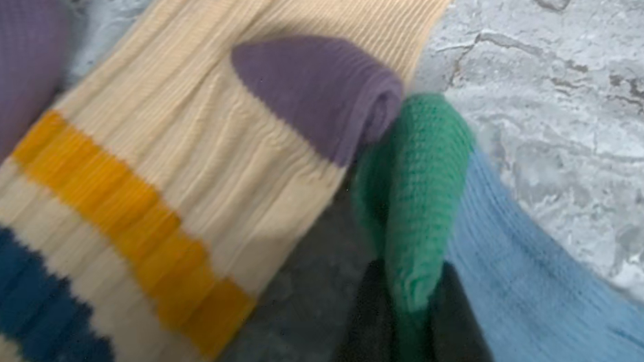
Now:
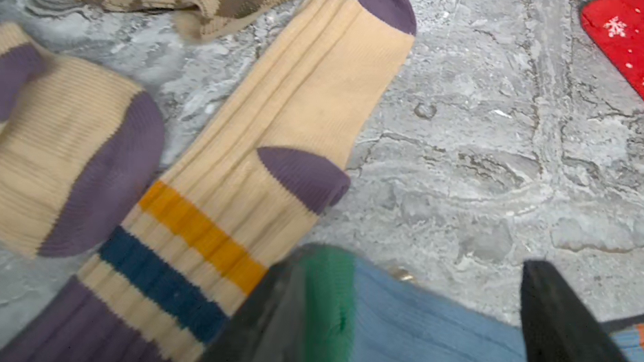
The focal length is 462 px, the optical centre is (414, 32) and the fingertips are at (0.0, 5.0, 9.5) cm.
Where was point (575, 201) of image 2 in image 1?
out of view
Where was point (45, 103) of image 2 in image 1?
out of view
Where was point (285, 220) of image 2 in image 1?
[279, 182]
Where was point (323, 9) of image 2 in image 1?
out of view
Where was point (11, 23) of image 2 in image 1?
out of view
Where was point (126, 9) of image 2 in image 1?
out of view
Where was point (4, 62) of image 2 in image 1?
out of view
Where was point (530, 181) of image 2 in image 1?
out of view
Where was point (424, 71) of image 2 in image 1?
out of view
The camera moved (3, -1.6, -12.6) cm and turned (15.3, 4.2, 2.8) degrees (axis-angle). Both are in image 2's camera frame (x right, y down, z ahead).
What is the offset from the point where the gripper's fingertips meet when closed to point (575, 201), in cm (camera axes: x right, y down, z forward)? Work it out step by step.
Match in image 1: out of view, so can't triangulate
Depth by eye ≈ 27.9 cm
Right of the camera ≈ 9.7 cm
Down from the camera ≈ 9.6 cm
Offset = (right, down, depth) - fingertips = (9.7, 9.6, 27.9) - (0.0, 5.0, 9.5) = (9.7, 4.6, 18.4) cm
Is that point where the fingertips would close? no
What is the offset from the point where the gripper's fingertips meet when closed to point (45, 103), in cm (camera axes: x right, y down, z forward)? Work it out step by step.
Match in image 1: out of view, so can't triangulate
Depth by eye ≈ 22.6 cm
Right of the camera ≈ -18.1 cm
Down from the camera ≈ 3.3 cm
Offset = (right, down, depth) - fingertips = (-18.1, 3.3, 22.6) - (0.0, 5.0, 9.5) = (-18.1, -1.7, 13.1) cm
Is that point where the fingertips would close? no
